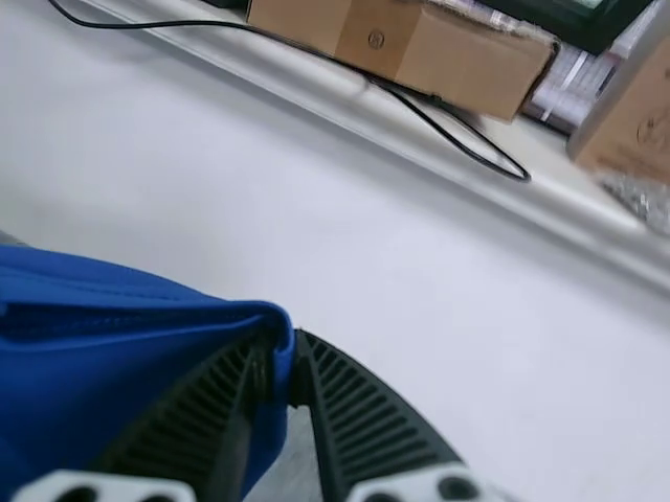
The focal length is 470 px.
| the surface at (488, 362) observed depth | 422mm. |
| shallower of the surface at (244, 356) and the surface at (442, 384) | The surface at (244, 356). |
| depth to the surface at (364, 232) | 415mm. |
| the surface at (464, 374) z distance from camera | 425mm. |
